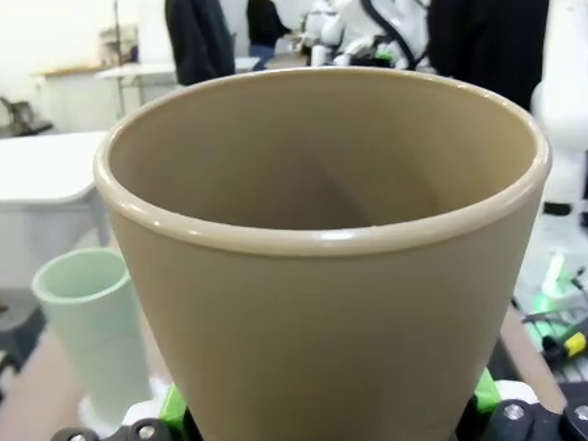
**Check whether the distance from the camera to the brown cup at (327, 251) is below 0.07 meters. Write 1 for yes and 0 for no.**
1

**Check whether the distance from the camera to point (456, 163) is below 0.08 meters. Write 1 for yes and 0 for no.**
0

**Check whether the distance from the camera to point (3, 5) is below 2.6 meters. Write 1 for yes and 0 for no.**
0

